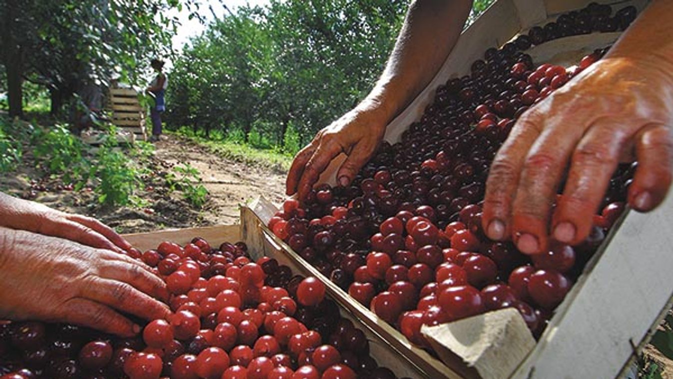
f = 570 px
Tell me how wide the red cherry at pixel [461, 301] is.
approximately 2.2 cm
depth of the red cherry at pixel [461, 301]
approximately 28.3 cm
